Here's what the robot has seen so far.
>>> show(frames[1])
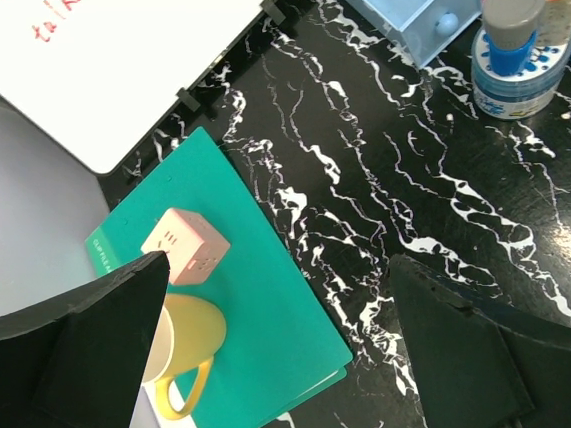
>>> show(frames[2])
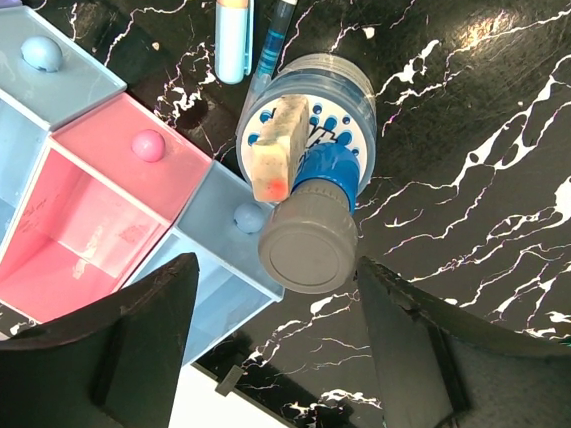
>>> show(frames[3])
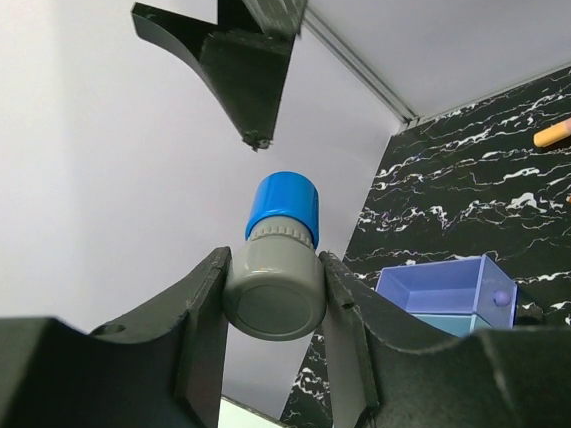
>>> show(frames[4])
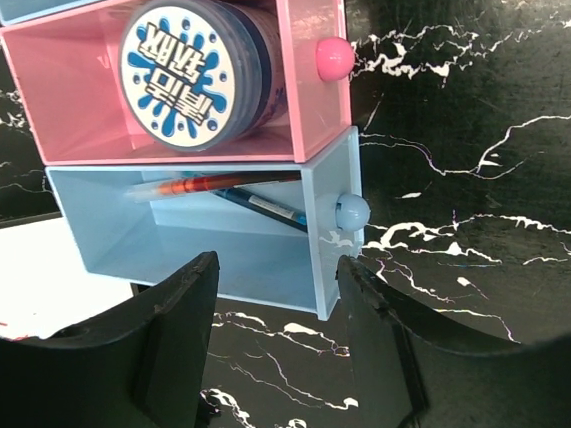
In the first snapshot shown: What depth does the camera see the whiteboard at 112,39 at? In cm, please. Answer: 45.6
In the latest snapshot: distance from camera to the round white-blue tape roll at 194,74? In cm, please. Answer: 16.3
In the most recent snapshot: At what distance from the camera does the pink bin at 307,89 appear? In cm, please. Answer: 15.6
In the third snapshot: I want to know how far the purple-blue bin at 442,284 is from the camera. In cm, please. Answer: 56.4
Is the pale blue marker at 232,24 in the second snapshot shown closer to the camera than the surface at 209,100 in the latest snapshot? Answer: No.
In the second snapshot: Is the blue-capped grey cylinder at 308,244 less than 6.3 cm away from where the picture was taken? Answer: No.
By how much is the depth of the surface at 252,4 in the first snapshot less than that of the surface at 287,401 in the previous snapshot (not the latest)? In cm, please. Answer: 26.6
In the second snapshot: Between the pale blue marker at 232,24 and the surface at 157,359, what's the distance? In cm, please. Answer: 16.7
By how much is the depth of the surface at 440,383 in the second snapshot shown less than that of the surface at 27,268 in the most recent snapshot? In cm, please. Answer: 20.1
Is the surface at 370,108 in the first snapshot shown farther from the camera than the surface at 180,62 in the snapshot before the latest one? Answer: No.
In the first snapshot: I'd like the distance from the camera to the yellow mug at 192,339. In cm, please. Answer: 36.7
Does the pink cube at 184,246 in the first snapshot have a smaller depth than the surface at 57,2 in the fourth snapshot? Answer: No.
